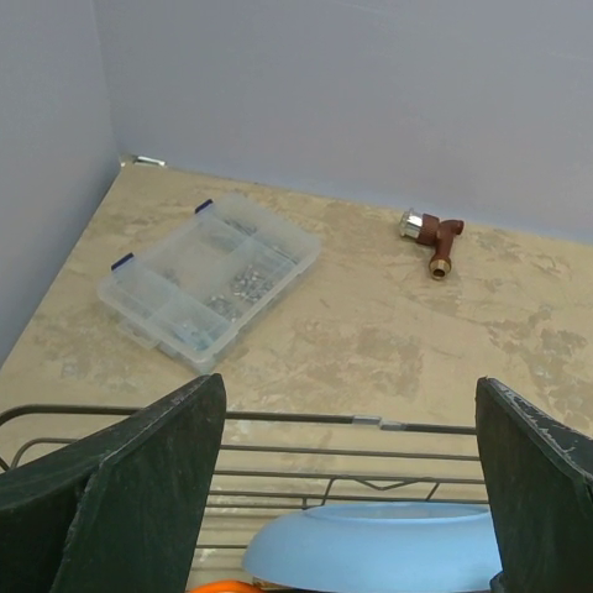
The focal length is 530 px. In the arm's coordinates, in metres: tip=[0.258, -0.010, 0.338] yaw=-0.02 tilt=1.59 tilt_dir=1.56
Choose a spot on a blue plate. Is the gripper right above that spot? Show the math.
Blue plate: at (381, 546)
Where the gripper would land: (297, 571)
Error right in the picture ≈ 0.041 m
Error up in the picture ≈ 0.010 m
Picture right, in the arm's axes = (cos(yaw), sin(yaw)) = (cos(-0.02), sin(-0.02)) = (1.000, -0.020)
Picture up, in the arm's axes = (-sin(yaw), cos(yaw)) = (0.020, 1.000)
Move = error right × picture right + error up × picture up = 0.041 × (1.000, -0.020) + 0.010 × (0.020, 1.000) = (0.041, 0.009) m
Goal = tip + move = (0.258, -0.010) + (0.041, 0.009) = (0.299, -0.001) m
Length of the move = √(0.041² + 0.009²) = 0.042 m
Lined up (within 0.02 m)? 0.042 ≥ 0.02, so no
